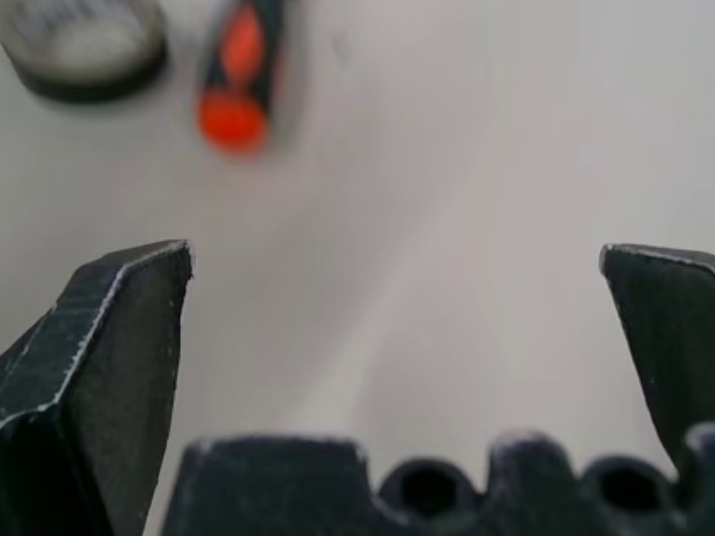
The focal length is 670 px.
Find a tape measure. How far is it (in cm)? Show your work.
Pixel: (83, 36)
Endpoints: (0, 42), (166, 30)
Size in pixels = √((166 − 0)² + (42 − 30)²) = 166 px
Actual size ≈ 5.2 cm
Depth = focal length × actual size / size in pixels = 670 × 5.2 / 166 = 21.0 cm
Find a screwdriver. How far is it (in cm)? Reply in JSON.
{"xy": [245, 69], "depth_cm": 21.9}
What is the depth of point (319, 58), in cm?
22.9
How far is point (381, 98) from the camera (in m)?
0.223
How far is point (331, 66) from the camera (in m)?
0.228
